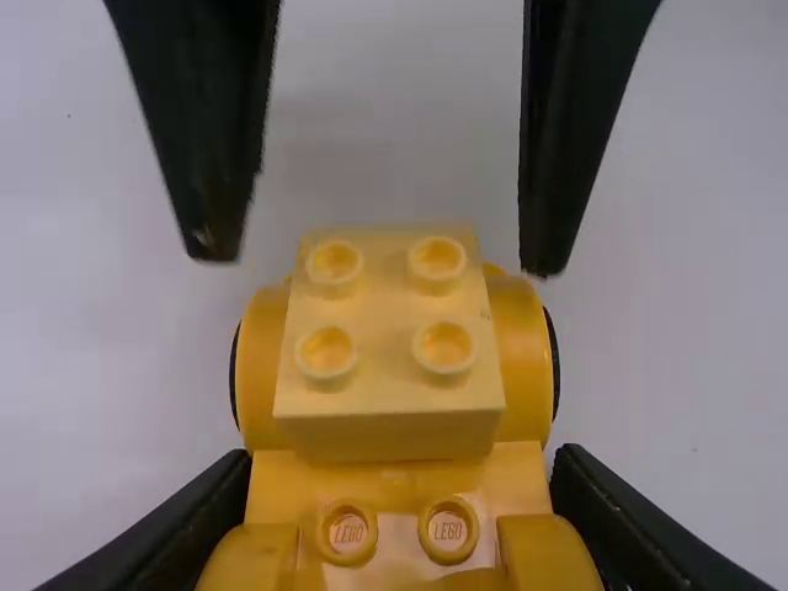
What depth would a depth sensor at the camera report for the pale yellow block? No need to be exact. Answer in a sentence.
By my estimate, the pale yellow block is 3 inches from the camera.

